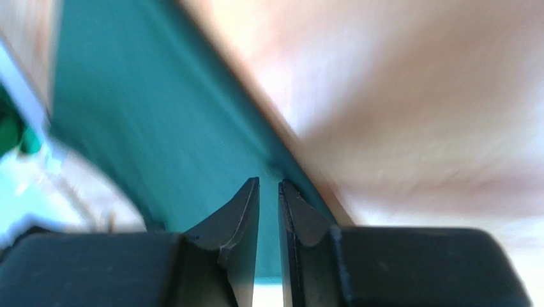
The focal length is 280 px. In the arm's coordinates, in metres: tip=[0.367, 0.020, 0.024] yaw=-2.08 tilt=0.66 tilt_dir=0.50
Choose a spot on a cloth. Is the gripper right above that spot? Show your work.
Cloth: at (158, 116)
Spot straight below the gripper: (282, 170)
Error right in the picture ≈ -0.108 m
Error up in the picture ≈ 0.009 m
Picture right, in the arm's axes = (cos(yaw), sin(yaw)) = (cos(-2.08), sin(-2.08)) = (-0.487, -0.873)
Picture up, in the arm's axes = (-sin(yaw), cos(yaw)) = (0.873, -0.487)
Move = error right * picture right + error up * picture up = -0.108 * (-0.487, -0.873) + 0.009 * (0.873, -0.487) = (0.060, 0.090) m
Goal = tip + move = (0.367, 0.020) + (0.060, 0.090) = (0.427, 0.110) m
Distance to move = sqrt(0.060^2 + 0.090^2) = 0.108 m
Lined up (within 0.02 m)? 0.108 >= 0.02, so no
